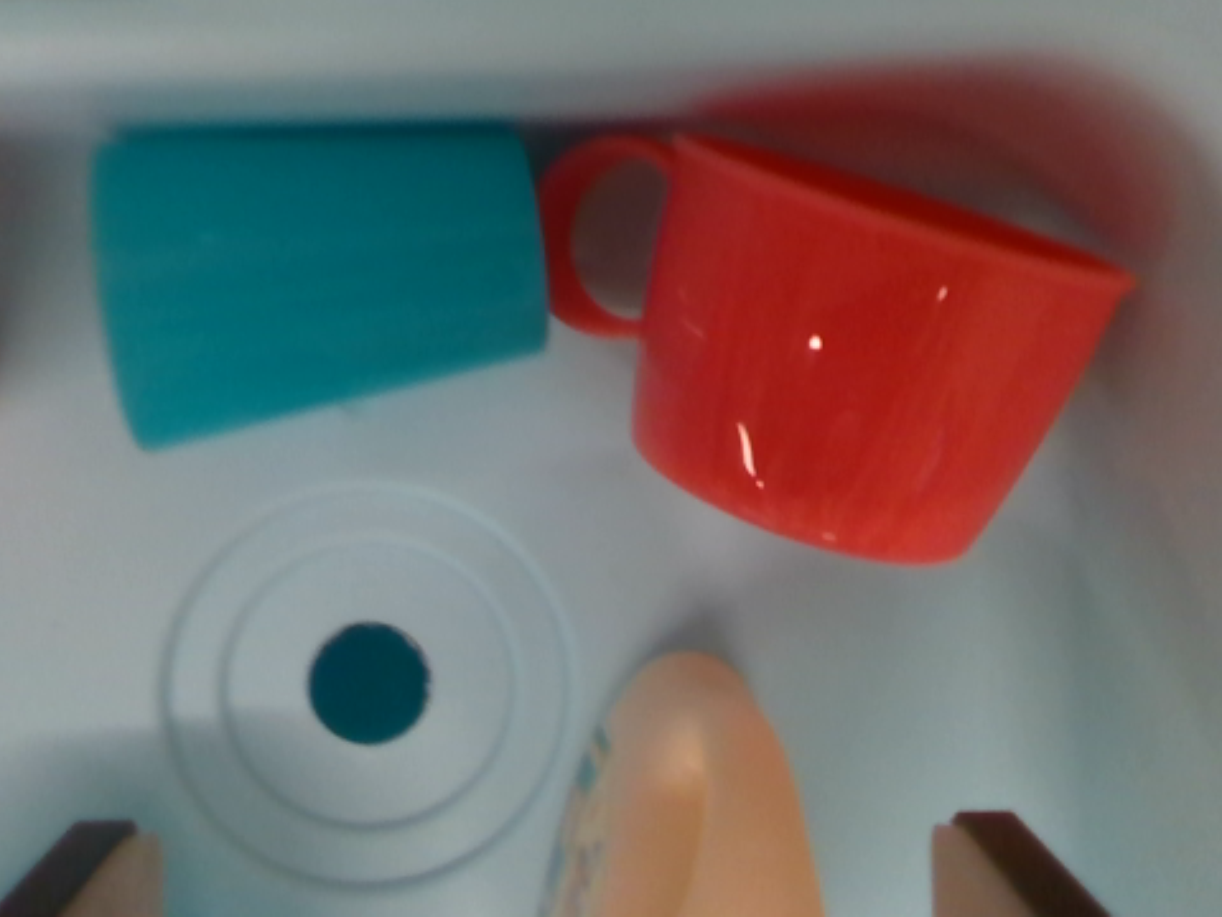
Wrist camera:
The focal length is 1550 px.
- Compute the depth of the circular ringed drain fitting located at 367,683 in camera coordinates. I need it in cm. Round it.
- 23 cm
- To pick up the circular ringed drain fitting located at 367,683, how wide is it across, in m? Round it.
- 0.06 m
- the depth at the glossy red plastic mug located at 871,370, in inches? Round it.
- 7 in
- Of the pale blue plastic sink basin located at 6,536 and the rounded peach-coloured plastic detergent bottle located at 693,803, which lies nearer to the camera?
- the rounded peach-coloured plastic detergent bottle
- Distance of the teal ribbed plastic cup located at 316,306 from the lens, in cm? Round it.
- 19 cm
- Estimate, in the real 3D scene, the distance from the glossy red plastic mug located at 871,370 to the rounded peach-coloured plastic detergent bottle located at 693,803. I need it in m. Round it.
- 0.05 m
